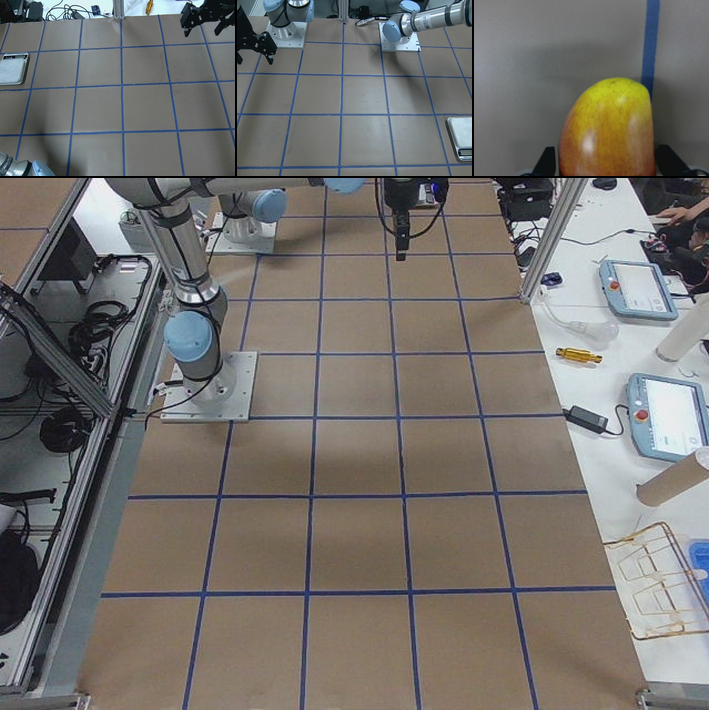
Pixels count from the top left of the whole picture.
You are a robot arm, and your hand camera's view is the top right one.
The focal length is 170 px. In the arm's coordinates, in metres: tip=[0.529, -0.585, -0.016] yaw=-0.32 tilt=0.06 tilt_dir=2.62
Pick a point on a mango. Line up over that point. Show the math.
Mango: at (608, 128)
Where the gripper would land: (605, 149)
Offset right in the image ≈ 0.001 m
Offset up in the image ≈ 0.037 m
Image right, in the arm's axes = (cos(yaw), sin(yaw)) = (cos(-0.32), sin(-0.32)) = (0.949, -0.315)
Image up, in the arm's axes = (-sin(yaw), cos(yaw)) = (0.315, 0.949)
Move = offset right · image right + offset up · image up = 0.001 · (0.949, -0.315) + 0.037 · (0.315, 0.949) = (0.013, 0.035) m
New position = tip + move = (0.529, -0.585) + (0.013, 0.035) = (0.542, -0.550) m
Distance to move = √(0.013² + 0.035²) = 0.037 m
Lined up before the move (within 0.02 m)? 0.037 ≥ 0.02, so no
